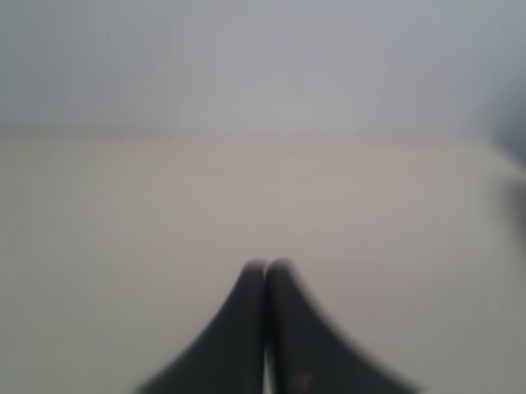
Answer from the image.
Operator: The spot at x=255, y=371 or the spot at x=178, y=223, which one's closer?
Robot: The spot at x=255, y=371
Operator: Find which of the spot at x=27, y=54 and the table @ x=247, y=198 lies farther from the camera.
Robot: The spot at x=27, y=54
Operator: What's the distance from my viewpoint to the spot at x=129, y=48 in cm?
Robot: 62.5 cm
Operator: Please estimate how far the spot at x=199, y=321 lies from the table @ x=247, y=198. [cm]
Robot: 20.9 cm
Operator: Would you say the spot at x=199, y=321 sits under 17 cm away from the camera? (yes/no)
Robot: No
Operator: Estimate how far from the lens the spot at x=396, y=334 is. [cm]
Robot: 35.1 cm
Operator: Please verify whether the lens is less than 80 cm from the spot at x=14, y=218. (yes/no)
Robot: Yes
